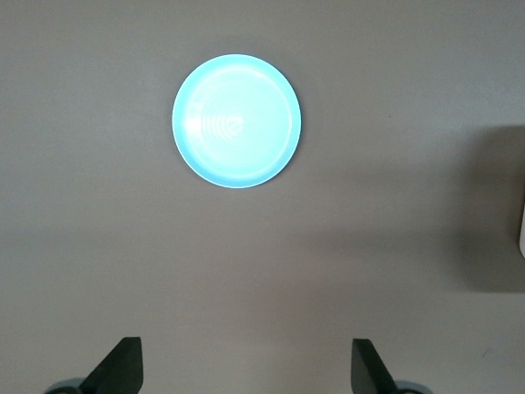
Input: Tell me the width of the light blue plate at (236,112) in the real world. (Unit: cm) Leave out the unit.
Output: 18.4
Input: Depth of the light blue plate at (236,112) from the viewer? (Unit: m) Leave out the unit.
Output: 0.518
